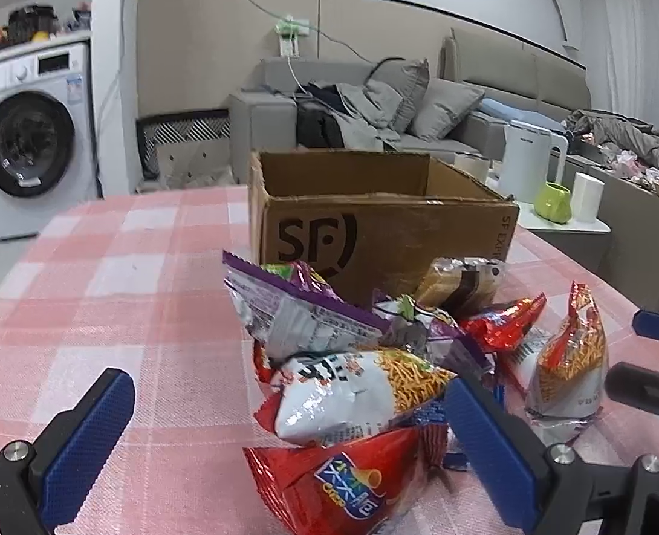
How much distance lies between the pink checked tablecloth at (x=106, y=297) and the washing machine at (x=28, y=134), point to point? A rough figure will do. 1625 mm
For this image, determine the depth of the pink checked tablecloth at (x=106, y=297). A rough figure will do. 298 mm
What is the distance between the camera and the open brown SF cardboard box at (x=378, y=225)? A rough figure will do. 247 mm
